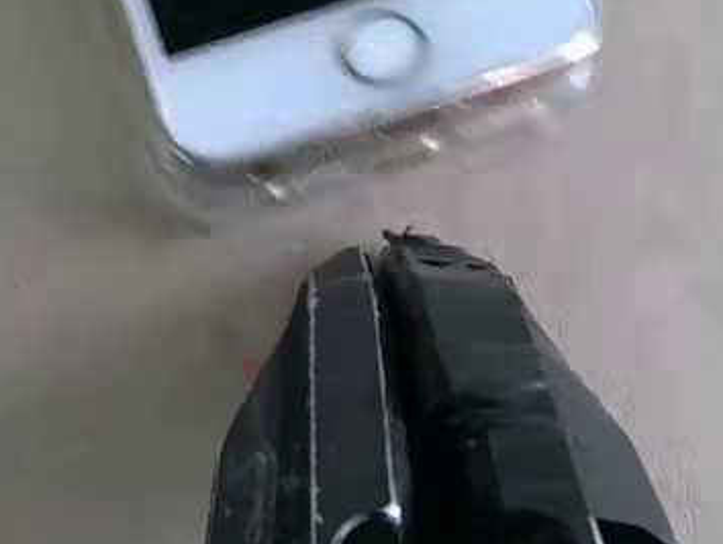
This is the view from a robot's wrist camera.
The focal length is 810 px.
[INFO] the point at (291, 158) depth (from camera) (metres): 0.096
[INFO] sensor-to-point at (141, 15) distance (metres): 0.094
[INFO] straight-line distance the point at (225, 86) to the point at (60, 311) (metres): 0.035
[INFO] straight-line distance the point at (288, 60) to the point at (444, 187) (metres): 0.028
